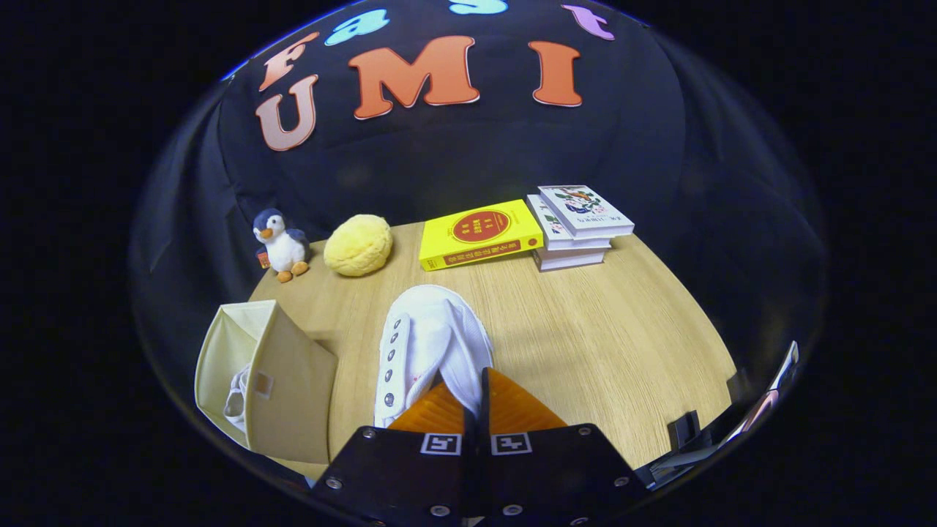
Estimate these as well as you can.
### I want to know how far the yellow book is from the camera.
Approximately 48.5 centimetres

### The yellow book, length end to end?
Approximately 25.2 centimetres

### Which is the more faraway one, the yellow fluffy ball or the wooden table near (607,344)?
The yellow fluffy ball

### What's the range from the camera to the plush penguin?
Approximately 48.8 centimetres

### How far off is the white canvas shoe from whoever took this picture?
Approximately 13.3 centimetres

